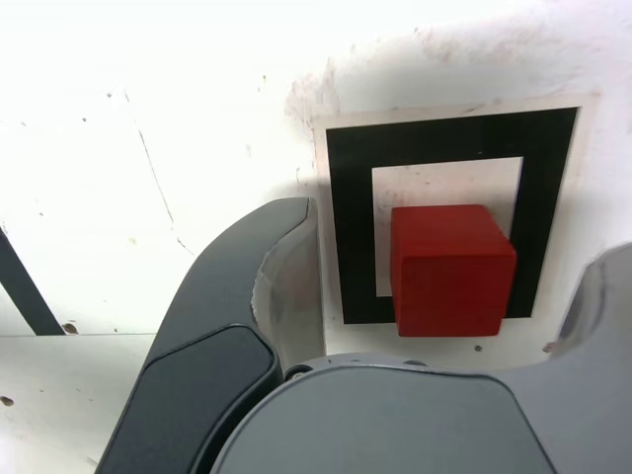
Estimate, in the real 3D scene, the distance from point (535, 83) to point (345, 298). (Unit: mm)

126 millimeters

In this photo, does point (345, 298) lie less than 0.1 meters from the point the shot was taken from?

No

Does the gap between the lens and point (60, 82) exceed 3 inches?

Yes

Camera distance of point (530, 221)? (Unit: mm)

171 millimeters

